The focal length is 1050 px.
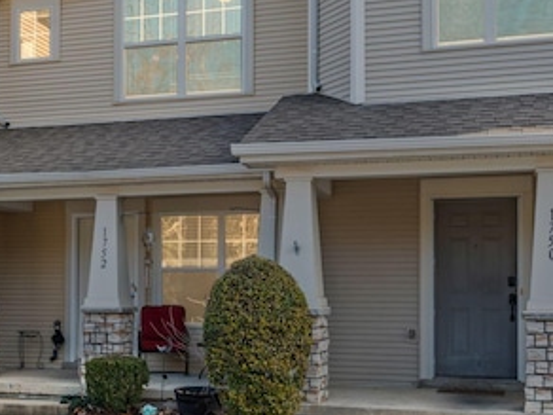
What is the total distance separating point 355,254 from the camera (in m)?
12.9

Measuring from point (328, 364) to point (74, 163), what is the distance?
385cm

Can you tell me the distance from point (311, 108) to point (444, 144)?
6.91 feet

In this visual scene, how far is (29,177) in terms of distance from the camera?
12.4 meters

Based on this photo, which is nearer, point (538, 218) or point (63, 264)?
point (538, 218)

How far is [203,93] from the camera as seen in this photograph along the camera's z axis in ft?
45.8

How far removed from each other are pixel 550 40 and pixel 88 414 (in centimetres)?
647

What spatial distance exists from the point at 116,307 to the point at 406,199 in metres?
3.67

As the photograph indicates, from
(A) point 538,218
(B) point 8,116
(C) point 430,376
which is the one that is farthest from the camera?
(B) point 8,116

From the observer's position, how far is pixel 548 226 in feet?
34.8

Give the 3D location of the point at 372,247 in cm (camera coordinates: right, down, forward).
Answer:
(113, 48, 1284)

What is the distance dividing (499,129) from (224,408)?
380cm

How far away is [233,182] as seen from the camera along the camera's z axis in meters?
11.9

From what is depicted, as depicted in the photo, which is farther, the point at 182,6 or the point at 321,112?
the point at 182,6

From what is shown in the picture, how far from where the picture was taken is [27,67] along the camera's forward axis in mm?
14786

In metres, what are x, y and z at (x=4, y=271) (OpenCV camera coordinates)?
(-3.78, 0.90, 14.35)

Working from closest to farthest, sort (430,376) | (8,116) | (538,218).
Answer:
(538,218) → (430,376) → (8,116)

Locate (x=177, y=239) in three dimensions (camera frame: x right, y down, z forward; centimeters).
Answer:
(-131, 43, 1385)

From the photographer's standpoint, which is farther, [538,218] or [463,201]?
[463,201]

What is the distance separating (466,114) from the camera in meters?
11.2

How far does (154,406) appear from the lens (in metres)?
11.8

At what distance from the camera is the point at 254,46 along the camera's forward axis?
45.2 feet

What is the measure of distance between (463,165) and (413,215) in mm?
2053
